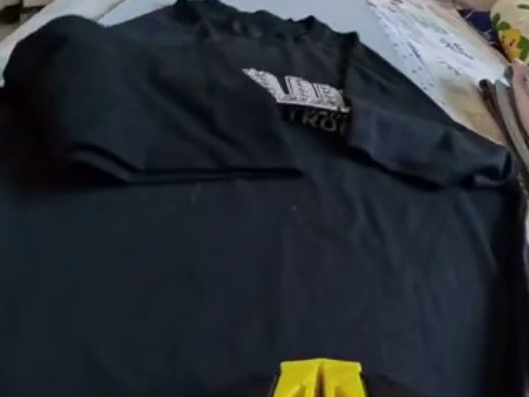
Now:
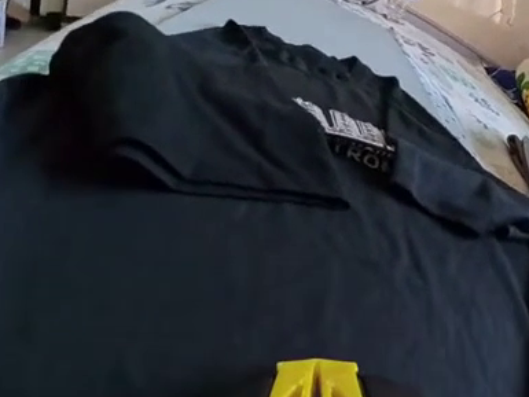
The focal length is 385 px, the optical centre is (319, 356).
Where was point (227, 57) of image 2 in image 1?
[178, 36]
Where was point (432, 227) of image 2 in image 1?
[391, 184]
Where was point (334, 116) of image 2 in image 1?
[289, 82]
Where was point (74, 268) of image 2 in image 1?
[47, 273]
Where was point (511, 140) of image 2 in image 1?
[483, 85]
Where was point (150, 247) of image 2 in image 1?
[113, 243]
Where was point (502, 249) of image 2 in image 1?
[468, 198]
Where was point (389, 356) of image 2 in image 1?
[344, 318]
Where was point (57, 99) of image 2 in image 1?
[13, 113]
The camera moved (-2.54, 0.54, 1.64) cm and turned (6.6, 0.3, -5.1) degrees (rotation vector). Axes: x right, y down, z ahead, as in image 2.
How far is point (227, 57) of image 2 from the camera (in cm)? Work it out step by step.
Match in image 1: (178, 36)
Lens distortion: too large to triangulate
Depth by eye ≈ 35.0 cm
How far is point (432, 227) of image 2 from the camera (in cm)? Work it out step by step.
Match in image 1: (391, 184)
Lens distortion: too large to triangulate
Depth by eye ≈ 32.8 cm
